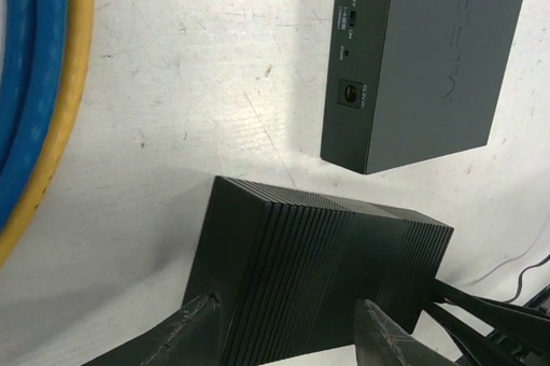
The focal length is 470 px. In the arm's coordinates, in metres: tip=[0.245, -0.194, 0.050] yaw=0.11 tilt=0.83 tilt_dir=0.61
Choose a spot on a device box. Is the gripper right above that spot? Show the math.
Device box: at (420, 40)
Going straight down, the gripper lands at: (251, 283)
Offset right in the image ~ 0.084 m
Offset up in the image ~ 0.072 m
Image right, in the arm's axes = (cos(yaw), sin(yaw)) = (cos(0.11), sin(0.11)) = (0.994, 0.110)
Image up, in the arm's axes = (-sin(yaw), cos(yaw)) = (-0.110, 0.994)
Move = offset right * image right + offset up * image up = 0.084 * (0.994, 0.110) + 0.072 * (-0.110, 0.994) = (0.076, 0.081) m
Target = tip + move = (0.245, -0.194) + (0.076, 0.081) = (0.321, -0.113) m
Length of the move = sqrt(0.076**2 + 0.081**2) = 0.111 m
Lined up (within 0.02 m)? 0.111 >= 0.02, so no
